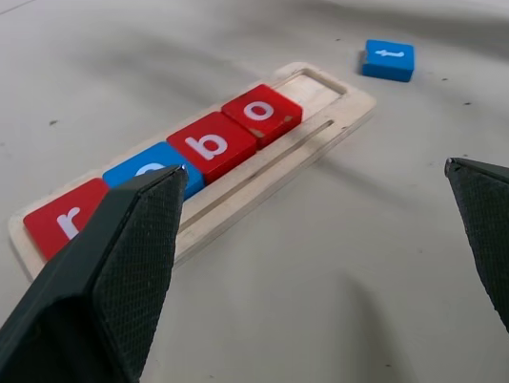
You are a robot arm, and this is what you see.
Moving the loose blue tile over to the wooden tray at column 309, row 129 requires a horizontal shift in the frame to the left.
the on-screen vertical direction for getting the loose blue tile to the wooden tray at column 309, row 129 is down
